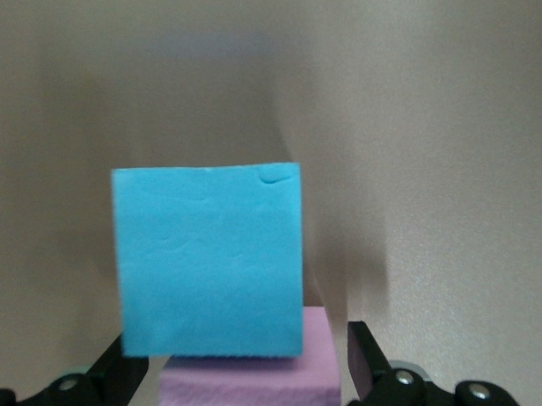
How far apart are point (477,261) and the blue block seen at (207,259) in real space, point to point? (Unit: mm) 122 millimeters
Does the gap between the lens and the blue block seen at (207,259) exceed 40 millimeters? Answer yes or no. yes
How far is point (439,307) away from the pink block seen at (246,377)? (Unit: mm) 97 millimeters
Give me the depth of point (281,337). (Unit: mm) 105 millimeters
